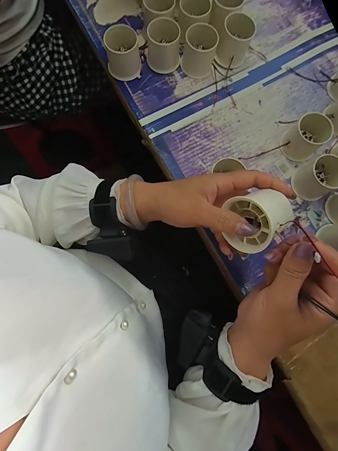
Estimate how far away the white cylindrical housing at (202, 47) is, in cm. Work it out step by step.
Edge pixels: (204, 23), (194, 78)
True span: about 9.1 cm
Span in the image = sqrt((204 - 194)^2 + (78 - 23)^2) = 56 px
Focal length: about 230 px
Depth = focal length * true span / span in the image = 230 * 9.1 / 56 = 37.4 cm
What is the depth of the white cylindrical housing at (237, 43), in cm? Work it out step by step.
Edge pixels: (243, 13), (225, 68)
True span: about 9.4 cm
Span in the image = sqrt((243 - 225)^2 + (68 - 13)^2) = 58 px
Depth = focal length * true span / span in the image = 230 * 9.4 / 58 = 37.3 cm
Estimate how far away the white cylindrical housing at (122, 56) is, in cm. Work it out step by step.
Edge pixels: (118, 24), (128, 81)
True span: about 9.2 cm
Span in the image = sqrt((128 - 118)^2 + (81 - 24)^2) = 58 px
Depth = focal length * true span / span in the image = 230 * 9.2 / 58 = 36.5 cm
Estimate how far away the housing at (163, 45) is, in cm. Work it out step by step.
Edge pixels: (163, 16), (163, 74)
True span: about 9.3 cm
Span in the image = 74 - 16 = 58 px
Depth = focal length * true span / span in the image = 230 * 9.3 / 58 = 36.9 cm
